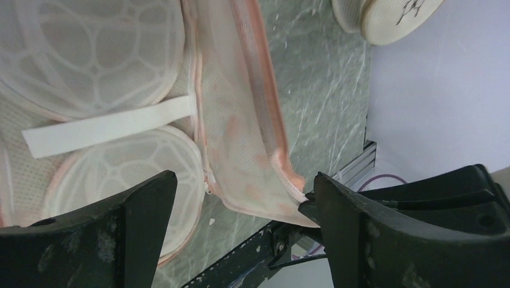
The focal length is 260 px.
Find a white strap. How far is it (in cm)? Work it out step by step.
Position in the image: (107, 127)
Opposite edges: (108, 115), (114, 140)
Apparent size = √((114 − 108)² + (140 − 115)²) = 26 px
True size ≈ 2.2 cm
Depth = focal length × true size ÷ apparent size = 260 × 2.2 ÷ 26 = 22.0 cm
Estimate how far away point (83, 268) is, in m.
0.069
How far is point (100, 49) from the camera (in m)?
0.211
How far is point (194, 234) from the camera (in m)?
0.340
